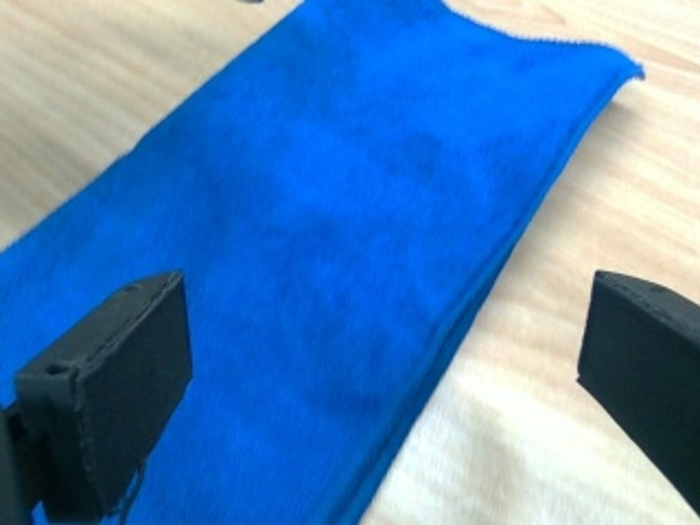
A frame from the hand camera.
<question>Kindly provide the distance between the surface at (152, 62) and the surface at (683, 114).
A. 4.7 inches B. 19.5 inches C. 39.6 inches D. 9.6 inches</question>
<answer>D.</answer>
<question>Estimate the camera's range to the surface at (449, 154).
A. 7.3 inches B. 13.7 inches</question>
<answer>A.</answer>
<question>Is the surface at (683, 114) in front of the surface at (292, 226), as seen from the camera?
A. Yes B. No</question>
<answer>B.</answer>
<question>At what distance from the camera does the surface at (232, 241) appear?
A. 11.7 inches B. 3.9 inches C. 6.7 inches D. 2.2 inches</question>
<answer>C.</answer>
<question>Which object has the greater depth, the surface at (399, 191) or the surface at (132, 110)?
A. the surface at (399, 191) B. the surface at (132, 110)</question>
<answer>B.</answer>
